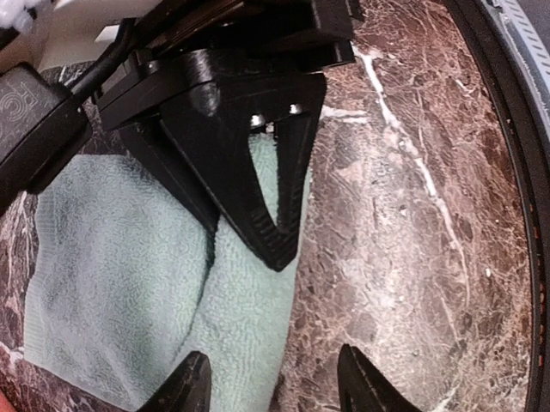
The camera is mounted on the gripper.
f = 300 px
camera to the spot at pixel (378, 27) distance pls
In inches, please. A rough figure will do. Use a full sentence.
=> The spot at pixel (378, 27) has a depth from the camera of 7 inches.
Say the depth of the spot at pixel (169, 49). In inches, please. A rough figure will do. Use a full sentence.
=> The z-distance from the camera to the spot at pixel (169, 49) is 3 inches.
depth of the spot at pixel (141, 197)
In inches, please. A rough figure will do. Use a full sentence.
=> In camera coordinates, the spot at pixel (141, 197) has a depth of 6 inches.
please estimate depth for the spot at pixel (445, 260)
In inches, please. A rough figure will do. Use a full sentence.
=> Relative to the camera, the spot at pixel (445, 260) sits at a depth of 6 inches.
